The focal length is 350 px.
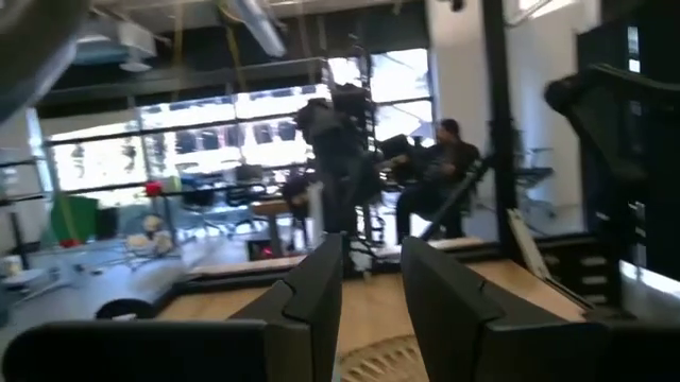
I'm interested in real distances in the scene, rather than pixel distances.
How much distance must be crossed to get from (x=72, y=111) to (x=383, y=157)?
5456mm

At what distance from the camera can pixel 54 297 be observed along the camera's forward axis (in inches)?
138.56

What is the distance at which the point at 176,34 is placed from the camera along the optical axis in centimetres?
443.3

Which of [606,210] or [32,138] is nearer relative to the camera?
[606,210]

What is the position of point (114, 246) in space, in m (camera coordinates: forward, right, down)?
(4.484, -3.003, 0.691)

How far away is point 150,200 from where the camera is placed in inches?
179.69

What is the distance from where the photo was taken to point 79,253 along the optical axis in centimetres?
432.6

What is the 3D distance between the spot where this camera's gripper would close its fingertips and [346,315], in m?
0.537

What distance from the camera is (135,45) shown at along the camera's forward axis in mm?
4088

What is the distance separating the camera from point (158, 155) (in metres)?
4.538

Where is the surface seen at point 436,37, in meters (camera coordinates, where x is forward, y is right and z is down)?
(4.234, 1.157, -1.940)

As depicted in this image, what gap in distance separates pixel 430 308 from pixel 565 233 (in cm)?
92.8

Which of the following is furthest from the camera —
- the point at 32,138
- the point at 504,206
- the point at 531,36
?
the point at 32,138

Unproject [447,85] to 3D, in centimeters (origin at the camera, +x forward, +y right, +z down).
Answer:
(425.3, 130.4, -135.1)

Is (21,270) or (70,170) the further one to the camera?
(70,170)

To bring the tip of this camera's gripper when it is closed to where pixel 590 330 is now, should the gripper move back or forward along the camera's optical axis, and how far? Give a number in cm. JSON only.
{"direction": "back", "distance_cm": 7.3}

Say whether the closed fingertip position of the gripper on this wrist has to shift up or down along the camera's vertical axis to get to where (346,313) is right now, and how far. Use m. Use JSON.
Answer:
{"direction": "down", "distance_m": 0.196}

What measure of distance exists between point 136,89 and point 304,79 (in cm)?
220.4

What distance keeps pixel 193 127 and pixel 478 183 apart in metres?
4.454

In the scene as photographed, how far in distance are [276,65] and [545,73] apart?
3180mm

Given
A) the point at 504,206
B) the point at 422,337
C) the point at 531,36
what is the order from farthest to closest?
the point at 531,36, the point at 504,206, the point at 422,337

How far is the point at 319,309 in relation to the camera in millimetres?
64

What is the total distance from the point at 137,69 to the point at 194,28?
35.93 inches

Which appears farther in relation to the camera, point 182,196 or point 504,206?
point 182,196

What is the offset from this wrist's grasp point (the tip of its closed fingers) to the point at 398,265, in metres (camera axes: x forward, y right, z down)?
(0.676, 0.118, 0.144)

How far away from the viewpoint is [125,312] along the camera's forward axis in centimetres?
67.1

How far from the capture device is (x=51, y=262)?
13.551 feet
